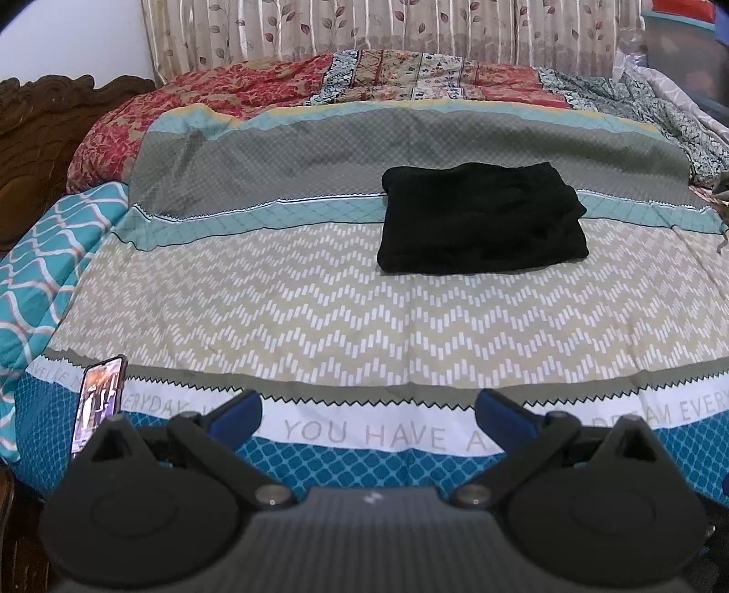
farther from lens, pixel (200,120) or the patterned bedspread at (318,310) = pixel (200,120)
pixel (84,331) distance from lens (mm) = 379
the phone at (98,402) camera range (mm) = 281
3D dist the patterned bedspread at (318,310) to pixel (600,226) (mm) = 403
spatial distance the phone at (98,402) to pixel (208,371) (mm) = 158
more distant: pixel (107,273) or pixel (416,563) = pixel (107,273)
